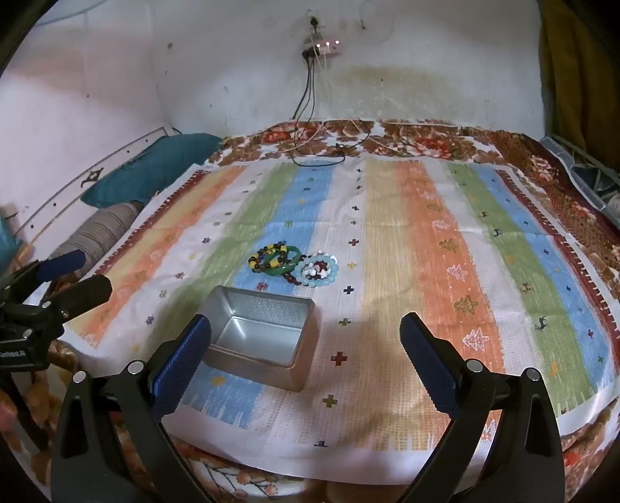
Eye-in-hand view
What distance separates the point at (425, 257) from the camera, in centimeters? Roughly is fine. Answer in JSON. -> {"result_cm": 39}
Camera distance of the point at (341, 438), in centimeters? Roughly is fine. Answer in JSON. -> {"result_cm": 19}
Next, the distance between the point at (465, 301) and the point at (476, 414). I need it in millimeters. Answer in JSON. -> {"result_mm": 325}
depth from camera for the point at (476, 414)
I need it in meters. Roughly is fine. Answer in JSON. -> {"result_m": 0.04}
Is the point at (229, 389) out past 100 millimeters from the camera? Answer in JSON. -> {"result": true}
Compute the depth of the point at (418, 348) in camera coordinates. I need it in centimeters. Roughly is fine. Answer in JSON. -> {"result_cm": 9}
